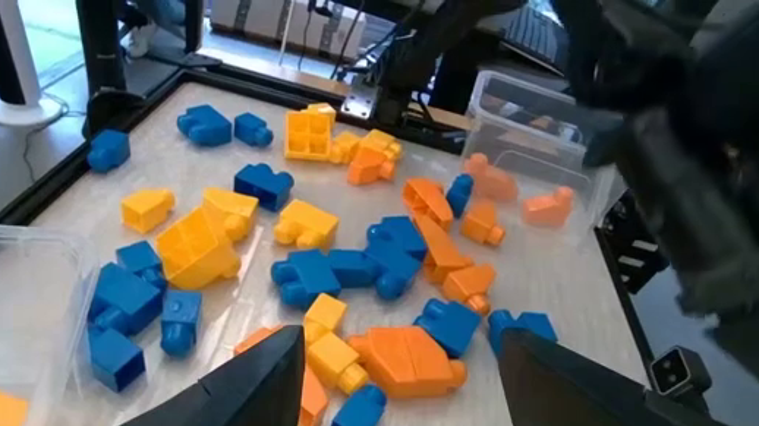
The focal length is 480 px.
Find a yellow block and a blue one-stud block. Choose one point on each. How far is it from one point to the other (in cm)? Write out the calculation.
Yellow block: pixel (147, 205), depth: about 53.3 cm
Blue one-stud block: pixel (356, 419), depth: about 39.7 cm
Difference in the image plane: about 30.5 cm
Depth difference = 53.3 - 39.7 = 13.6 cm
Straight-line distance = sqrt(difference in the image plane^2 + depth difference^2) = sqrt(30.5^2 + 13.6^2) = 33.4 cm
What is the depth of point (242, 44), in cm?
333.9
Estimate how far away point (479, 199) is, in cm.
73.2
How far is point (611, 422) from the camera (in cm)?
6.6
